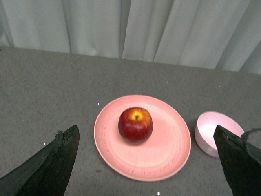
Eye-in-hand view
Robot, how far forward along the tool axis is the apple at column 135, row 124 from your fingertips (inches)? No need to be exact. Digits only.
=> 7
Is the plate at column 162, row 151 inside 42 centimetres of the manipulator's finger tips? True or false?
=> true
